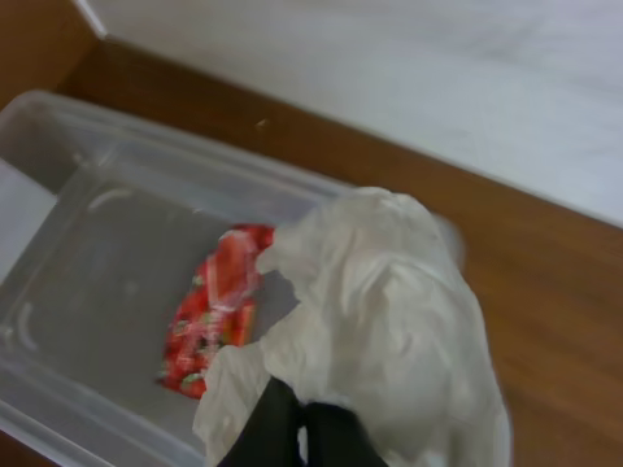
<question>I'd like the distance from the camera to point <31, 113>.</question>
<answer>30.2 centimeters</answer>
<question>From where this photo was taken, how far away is point <131, 321>?</question>
<answer>32.9 centimeters</answer>
<question>What's the length of the vector from point <588, 103> to point <205, 267>?</question>
<answer>27.5 centimeters</answer>
